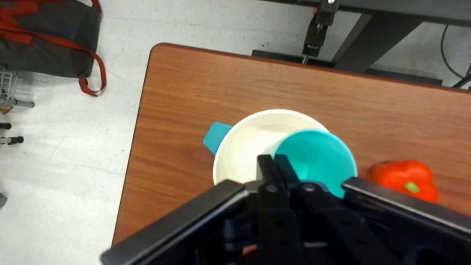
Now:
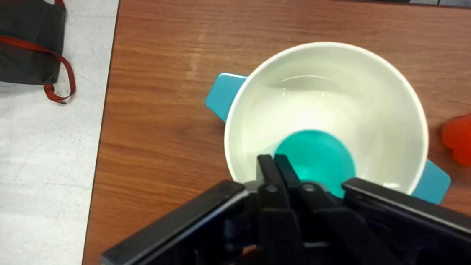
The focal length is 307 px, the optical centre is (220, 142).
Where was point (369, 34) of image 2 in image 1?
[328, 95]
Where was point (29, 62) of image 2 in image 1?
[68, 58]
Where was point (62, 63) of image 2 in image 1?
[95, 60]
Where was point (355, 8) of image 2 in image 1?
[320, 75]
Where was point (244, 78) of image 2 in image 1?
[230, 127]
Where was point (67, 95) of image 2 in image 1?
[98, 89]
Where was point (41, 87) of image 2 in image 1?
[76, 80]
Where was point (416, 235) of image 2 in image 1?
on the gripper
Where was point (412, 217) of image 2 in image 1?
on the gripper
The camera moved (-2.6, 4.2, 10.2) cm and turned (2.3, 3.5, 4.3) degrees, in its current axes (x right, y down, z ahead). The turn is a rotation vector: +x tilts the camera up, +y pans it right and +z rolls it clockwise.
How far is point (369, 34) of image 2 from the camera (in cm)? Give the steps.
In image 1: (328, 95)
Lens distortion: small
Corrected for the turn = (328, 95) rotated by (-2.3, -3.5, -4.3) degrees = (304, 101)
Shift in y = 101 - 34 = 67 px
Pixels from centre = 101 - 142 = -41 px
Depth = (focal length * move down - pixels from centre * move ahead) / shift = (307 * 4.2 - (-41) * 10.2) / 67 = (1289.4 - (-418.2)) / 67 = 1707.6 / 67 = 25.5 cm
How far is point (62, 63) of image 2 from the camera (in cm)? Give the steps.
In image 1: (95, 60)
Lens distortion: small
Corrected for the turn = (95, 60) rotated by (-2.3, -3.5, -4.3) degrees = (68, 81)
Shift in y = 81 - 63 = 18 px
Pixels from centre = 81 - 142 = -61 px
Depth = (focal length * move down - pixels from centre * move ahead) / shift = (307 * 4.2 - (-61) * 10.2) / 18 = (1289.4 - (-622.2)) / 18 = 1911.6 / 18 = 106.2 cm
